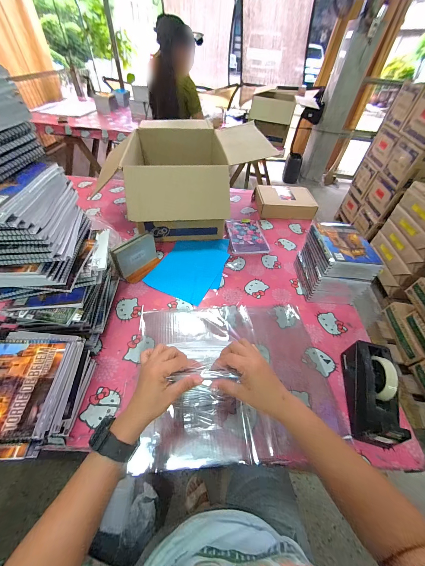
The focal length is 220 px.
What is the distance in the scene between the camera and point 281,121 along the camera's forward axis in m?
1.69

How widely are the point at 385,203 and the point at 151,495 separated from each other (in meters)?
2.59

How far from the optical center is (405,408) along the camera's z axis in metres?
1.30

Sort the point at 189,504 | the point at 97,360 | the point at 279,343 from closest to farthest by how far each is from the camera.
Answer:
the point at 97,360, the point at 279,343, the point at 189,504

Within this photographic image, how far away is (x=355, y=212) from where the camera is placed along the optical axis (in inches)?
89.54

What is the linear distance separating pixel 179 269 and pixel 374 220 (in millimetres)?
2102

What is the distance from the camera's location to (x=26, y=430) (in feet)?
1.07

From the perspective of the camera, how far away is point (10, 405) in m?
0.34

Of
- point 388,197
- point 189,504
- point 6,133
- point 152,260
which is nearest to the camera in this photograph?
point 6,133

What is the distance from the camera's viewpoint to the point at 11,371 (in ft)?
1.22

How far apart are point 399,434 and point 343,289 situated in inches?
14.82

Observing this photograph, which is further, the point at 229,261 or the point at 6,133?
the point at 229,261

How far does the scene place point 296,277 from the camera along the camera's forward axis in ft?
2.62

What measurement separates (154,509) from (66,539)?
0.97 metres

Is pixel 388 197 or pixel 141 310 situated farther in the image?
pixel 388 197

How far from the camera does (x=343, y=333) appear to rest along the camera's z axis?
66.1 cm

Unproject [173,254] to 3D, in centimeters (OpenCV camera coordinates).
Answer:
(-15.4, -11.3, 85.3)

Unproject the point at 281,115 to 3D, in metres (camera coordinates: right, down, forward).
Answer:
(0.534, -1.292, 1.666)

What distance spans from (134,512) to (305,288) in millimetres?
1148

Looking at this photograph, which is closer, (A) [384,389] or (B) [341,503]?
(B) [341,503]

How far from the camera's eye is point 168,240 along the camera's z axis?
2.847ft

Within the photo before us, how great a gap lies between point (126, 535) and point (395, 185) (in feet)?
8.91

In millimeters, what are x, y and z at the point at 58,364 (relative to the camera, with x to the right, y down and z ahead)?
(-275, 146, 386)
